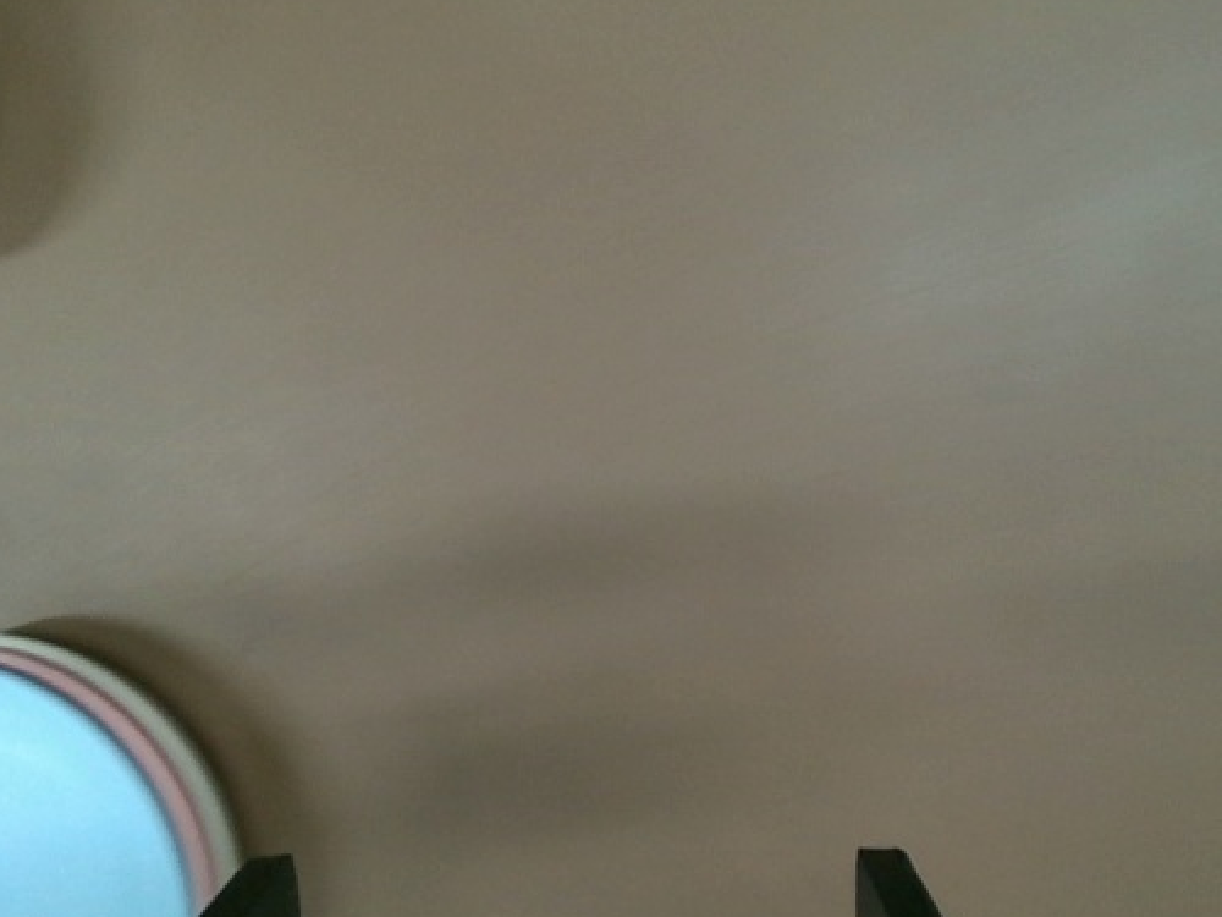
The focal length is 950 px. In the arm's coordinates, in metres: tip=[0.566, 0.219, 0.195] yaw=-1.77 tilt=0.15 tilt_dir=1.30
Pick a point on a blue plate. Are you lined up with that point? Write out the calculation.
Blue plate: pixel (18, 869)
Going straight down, the gripper lands at: (685, 633)
Error right in the picture ≈ -0.265 m
Error up in the picture ≈ -0.094 m
Picture right, in the arm's axes = (cos(yaw), sin(yaw)) = (cos(-1.77), sin(-1.77)) = (-0.198, -0.980)
Picture up, in the arm's axes = (-sin(yaw), cos(yaw)) = (0.980, -0.198)
Move = error right * picture right + error up * picture up = -0.265 * (-0.198, -0.980) + (-0.094) * (0.980, -0.198) = (-0.040, 0.278) m
Target = tip + move = (0.566, 0.219) + (-0.040, 0.278) = (0.526, 0.497) m
Distance to move = sqrt((-0.040)^2 + 0.278^2) = 0.281 m
Lined up (within 0.02 m)? 0.281 >= 0.02, so no
